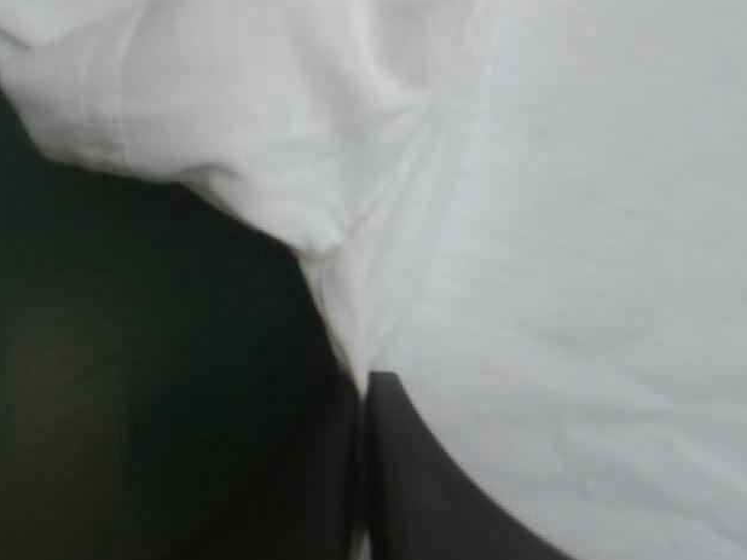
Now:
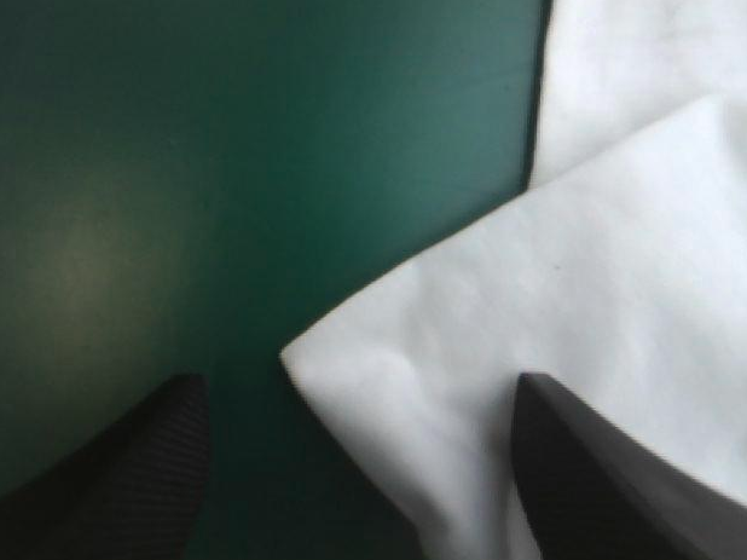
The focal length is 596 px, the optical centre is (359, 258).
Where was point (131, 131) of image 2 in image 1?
out of view
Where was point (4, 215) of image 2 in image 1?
out of view
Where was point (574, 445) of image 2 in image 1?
on the gripper
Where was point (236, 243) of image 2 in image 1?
out of view
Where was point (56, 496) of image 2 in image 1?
on the gripper
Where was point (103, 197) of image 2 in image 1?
out of view
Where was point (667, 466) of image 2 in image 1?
on the gripper
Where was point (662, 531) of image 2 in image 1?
on the gripper
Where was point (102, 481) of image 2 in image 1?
on the gripper
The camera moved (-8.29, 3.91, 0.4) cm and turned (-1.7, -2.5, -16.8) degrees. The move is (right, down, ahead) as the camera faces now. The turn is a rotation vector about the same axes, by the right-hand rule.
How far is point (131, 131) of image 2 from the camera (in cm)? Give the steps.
In image 1: out of view, so can't triangulate
Depth by eye ≈ 13.3 cm
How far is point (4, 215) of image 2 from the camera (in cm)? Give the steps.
In image 1: out of view, so can't triangulate
Depth by eye ≈ 13.3 cm
